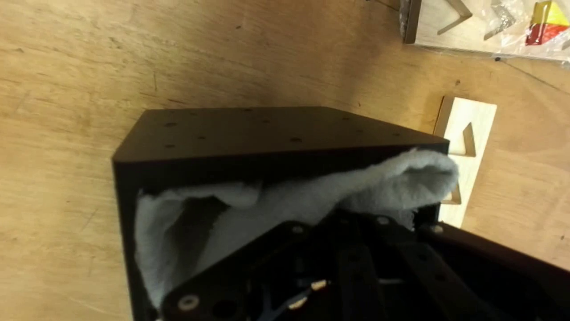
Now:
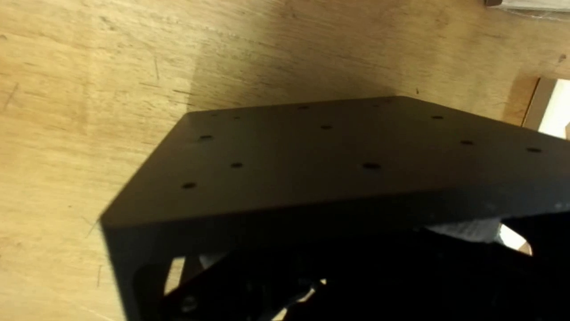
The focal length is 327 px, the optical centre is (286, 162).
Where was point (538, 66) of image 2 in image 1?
[442, 88]
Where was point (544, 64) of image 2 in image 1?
[446, 86]
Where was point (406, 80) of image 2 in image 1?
[351, 96]
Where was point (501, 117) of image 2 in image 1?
[419, 124]
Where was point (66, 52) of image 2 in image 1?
[76, 65]
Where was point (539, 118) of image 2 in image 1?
[445, 125]
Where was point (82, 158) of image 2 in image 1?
[83, 157]
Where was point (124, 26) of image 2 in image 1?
[129, 46]
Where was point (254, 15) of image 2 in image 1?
[236, 42]
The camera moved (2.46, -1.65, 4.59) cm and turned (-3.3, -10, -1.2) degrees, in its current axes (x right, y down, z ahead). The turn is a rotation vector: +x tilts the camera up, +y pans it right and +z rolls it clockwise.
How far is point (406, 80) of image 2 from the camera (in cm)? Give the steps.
Same point in image 1: (351, 96)
Lens distortion: small
With the camera's turn undone = (351, 96) rotated by (3.3, 10, 1.2) degrees = (416, 74)
Shift in x = 416 - 406 = 10 px
Pixels from centre = 416 - 286 = 130 px
Depth = (focal length * move right - pixels from centre * move ahead) / shift = (327 * 2.46 - 130 * 4.59) / 10 = (804.42 - 596.7) / 10 = 207.72 / 10 = 20.8 cm
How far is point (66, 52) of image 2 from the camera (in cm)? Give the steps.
Same point in image 1: (76, 65)
Lens distortion: small
With the camera's turn undone = (76, 65) rotated by (3.3, 10, 1.2) degrees = (148, 50)
Shift in x = 148 - 66 = 82 px
Pixels from centre = 148 - 286 = -138 px
Depth = (focal length * move right - pixels from centre * move ahead) / shift = (327 * 2.46 - (-138) * 4.59) / 82 = (804.42 - (-633.42)) / 82 = 1437.84 / 82 = 17.5 cm
